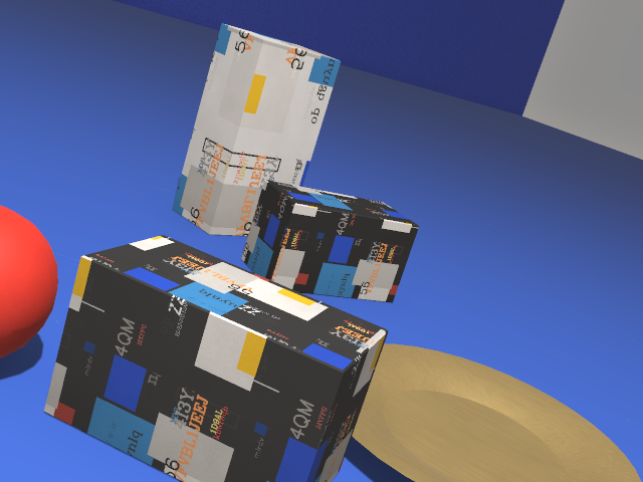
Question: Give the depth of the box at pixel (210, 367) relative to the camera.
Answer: The z-distance from the camera to the box at pixel (210, 367) is 327 mm.

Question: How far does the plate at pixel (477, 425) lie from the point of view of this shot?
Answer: The image puts the plate at pixel (477, 425) at a depth of 472 mm.

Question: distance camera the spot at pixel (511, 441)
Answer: The estimated depth of the spot at pixel (511, 441) from the camera is 464 mm.

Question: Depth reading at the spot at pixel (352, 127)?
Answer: The spot at pixel (352, 127) sits 1768 mm from the camera.

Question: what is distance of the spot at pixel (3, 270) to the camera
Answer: The estimated depth of the spot at pixel (3, 270) from the camera is 351 mm.

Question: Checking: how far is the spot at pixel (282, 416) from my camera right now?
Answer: The distance from the camera to the spot at pixel (282, 416) comes out to 319 mm.

